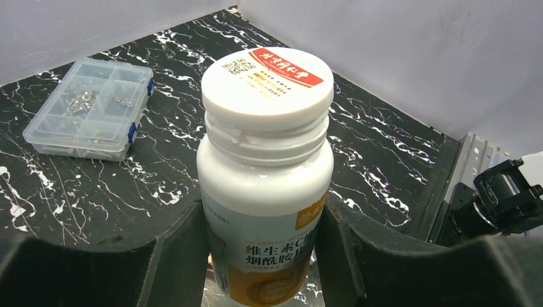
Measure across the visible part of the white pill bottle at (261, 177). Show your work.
Actual size ≈ 4.3 cm
Opposite edges: (198, 177), (330, 177)
Size in the image = 330 - 198 = 132 px
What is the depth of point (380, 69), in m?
0.70
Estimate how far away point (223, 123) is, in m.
0.07
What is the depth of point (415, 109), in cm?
70.6
